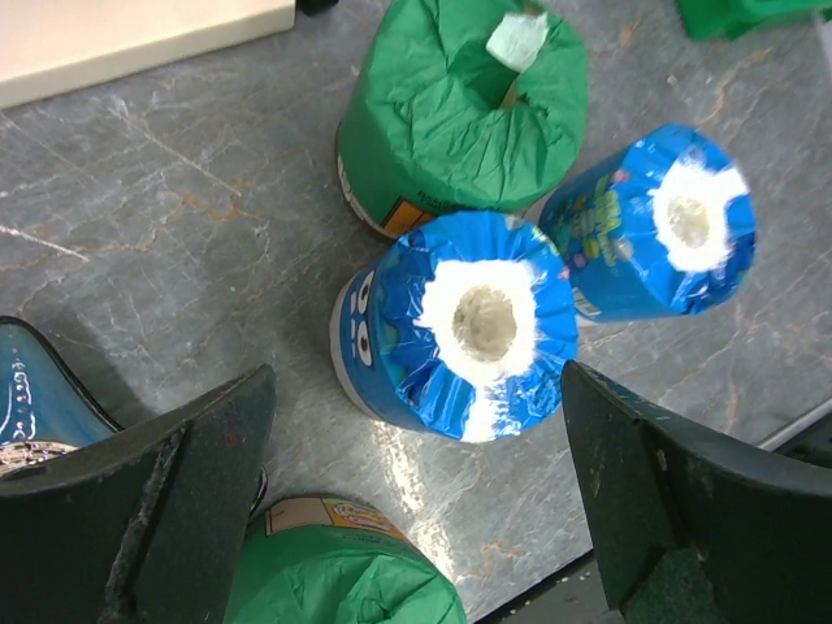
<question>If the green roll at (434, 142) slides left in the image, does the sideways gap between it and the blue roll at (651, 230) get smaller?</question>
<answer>no</answer>
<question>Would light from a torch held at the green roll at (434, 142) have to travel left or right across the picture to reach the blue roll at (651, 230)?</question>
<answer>right</answer>
